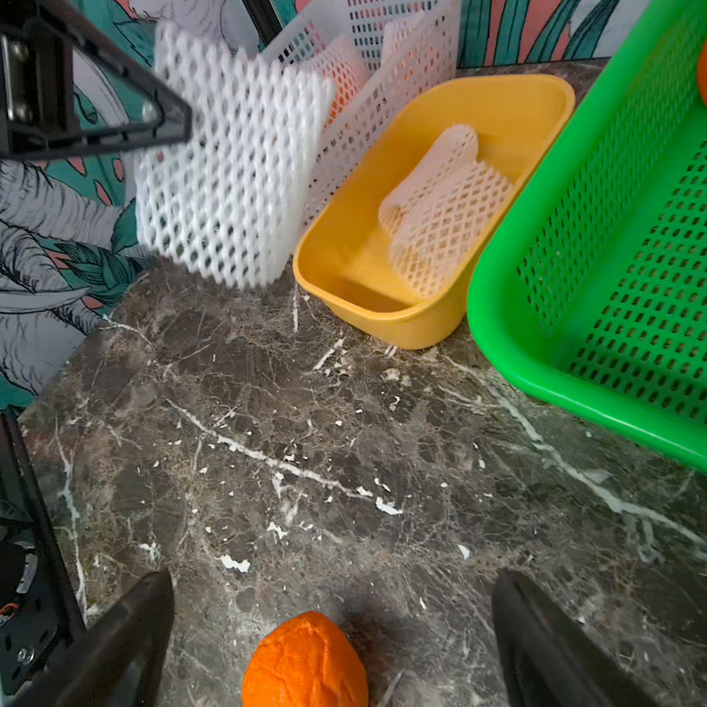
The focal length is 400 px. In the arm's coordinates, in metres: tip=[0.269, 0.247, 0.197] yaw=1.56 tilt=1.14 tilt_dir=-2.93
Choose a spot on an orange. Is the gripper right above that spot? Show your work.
Orange: at (304, 668)
Going straight down, the gripper lands at: (466, 638)
Error right in the image ≈ -0.075 m
Error up in the image ≈ -0.015 m
Image right, in the arm's axes = (cos(yaw), sin(yaw)) = (cos(1.56), sin(1.56)) = (0.011, 1.000)
Image up, in the arm's axes = (-sin(yaw), cos(yaw)) = (-1.000, 0.011)
Move = error right * image right + error up * image up = -0.075 * (0.011, 1.000) + (-0.015) * (-1.000, 0.011) = (0.014, -0.075) m
New position = tip + move = (0.269, 0.247) + (0.014, -0.075) = (0.283, 0.172) m
Distance to move = sqrt(0.014^2 + (-0.075)^2) = 0.076 m
Lined up (within 0.02 m)? 0.076 >= 0.02, so no
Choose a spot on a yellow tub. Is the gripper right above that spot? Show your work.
Yellow tub: at (516, 109)
Going straight down, the gripper lands at: (466, 638)
Error right in the image ≈ 0.123 m
Error up in the image ≈ 0.368 m
Image right, in the arm's axes = (cos(yaw), sin(yaw)) = (cos(1.56), sin(1.56)) = (0.011, 1.000)
Image up, in the arm's axes = (-sin(yaw), cos(yaw)) = (-1.000, 0.011)
Move = error right * image right + error up * image up = 0.123 * (0.011, 1.000) + 0.368 * (-1.000, 0.011) = (-0.367, 0.127) m
New position = tip + move = (0.269, 0.247) + (-0.367, 0.127) = (-0.098, 0.374) m
Distance to move = sqrt((-0.367)^2 + 0.127^2) = 0.388 m
Lined up (within 0.02 m)? 0.388 >= 0.02, so no
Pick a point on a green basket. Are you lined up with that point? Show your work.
Green basket: at (685, 293)
Going straight down, the gripper lands at: (466, 638)
Error right in the image ≈ 0.174 m
Error up in the image ≈ 0.174 m
Image right, in the arm's axes = (cos(yaw), sin(yaw)) = (cos(1.56), sin(1.56)) = (0.011, 1.000)
Image up, in the arm's axes = (-sin(yaw), cos(yaw)) = (-1.000, 0.011)
Move = error right * image right + error up * image up = 0.174 * (0.011, 1.000) + 0.174 * (-1.000, 0.011) = (-0.172, 0.176) m
New position = tip + move = (0.269, 0.247) + (-0.172, 0.176) = (0.097, 0.423) m
Distance to move = sqrt((-0.172)^2 + 0.176^2) = 0.246 m
Lined up (within 0.02 m)? 0.246 >= 0.02, so no
